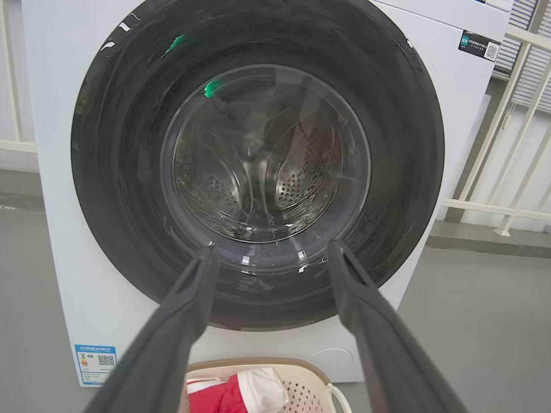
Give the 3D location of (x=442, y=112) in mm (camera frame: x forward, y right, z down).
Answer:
(364, 224, -126)

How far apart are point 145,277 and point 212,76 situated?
0.858 ft

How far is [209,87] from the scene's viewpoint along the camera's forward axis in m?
0.319

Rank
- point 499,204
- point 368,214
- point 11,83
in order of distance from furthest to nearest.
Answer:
point 499,204 > point 11,83 > point 368,214

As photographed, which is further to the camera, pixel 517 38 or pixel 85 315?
pixel 517 38

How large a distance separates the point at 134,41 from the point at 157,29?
0.024 metres

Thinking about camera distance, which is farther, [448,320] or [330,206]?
[448,320]

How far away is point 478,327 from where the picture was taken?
798 mm

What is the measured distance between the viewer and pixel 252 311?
0.419 meters

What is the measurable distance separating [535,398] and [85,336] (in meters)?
0.939

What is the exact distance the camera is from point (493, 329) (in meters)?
0.799

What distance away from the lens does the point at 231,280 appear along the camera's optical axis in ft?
1.362

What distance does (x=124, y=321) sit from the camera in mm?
426

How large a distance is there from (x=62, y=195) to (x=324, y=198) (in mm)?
335

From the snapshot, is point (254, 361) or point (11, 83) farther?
point (11, 83)

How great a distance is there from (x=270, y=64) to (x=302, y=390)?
0.483 meters

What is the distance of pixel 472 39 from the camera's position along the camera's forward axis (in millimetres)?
343

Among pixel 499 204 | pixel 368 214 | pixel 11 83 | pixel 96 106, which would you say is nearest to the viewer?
pixel 96 106

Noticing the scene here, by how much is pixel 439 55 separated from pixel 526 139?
107.0cm

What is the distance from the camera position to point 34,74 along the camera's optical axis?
0.275 metres

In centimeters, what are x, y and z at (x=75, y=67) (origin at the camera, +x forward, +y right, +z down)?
(27.8, -20.4, -14.1)

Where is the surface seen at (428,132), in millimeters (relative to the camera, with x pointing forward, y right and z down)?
(335, 187, -90)

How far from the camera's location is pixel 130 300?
41.1cm
